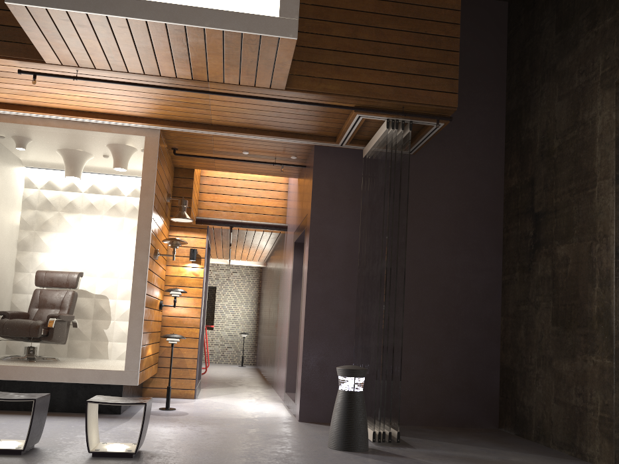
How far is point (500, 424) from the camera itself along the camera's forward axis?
21.1ft

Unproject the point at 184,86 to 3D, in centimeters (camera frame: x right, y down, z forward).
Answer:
(-111, -129, 531)

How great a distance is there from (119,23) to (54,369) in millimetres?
3434

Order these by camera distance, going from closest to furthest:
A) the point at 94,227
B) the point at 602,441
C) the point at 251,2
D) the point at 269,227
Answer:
the point at 602,441
the point at 251,2
the point at 94,227
the point at 269,227

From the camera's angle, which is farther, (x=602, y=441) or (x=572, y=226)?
(x=572, y=226)

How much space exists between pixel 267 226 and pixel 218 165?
169 cm

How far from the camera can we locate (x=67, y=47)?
4.70m

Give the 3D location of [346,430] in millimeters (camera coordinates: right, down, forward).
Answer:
(308, 1645, 4774)

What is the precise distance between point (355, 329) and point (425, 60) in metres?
2.75

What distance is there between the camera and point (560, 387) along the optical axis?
5350 mm

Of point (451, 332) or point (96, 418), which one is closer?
point (96, 418)

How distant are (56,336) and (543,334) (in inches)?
205

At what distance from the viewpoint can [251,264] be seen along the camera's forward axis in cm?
1414

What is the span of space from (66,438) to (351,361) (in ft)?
9.78

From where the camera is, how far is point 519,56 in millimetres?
6876

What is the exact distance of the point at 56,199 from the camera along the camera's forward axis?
25.2 ft

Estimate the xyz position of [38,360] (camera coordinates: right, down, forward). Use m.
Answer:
(-3.10, 1.46, 6.63)

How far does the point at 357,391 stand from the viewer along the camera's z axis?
4.89 metres

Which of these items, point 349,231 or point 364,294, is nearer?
point 364,294

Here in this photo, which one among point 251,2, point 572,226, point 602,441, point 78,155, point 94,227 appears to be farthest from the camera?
point 94,227

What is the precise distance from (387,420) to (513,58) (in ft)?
14.7

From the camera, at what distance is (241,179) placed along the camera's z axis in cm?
958

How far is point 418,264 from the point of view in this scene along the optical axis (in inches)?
261
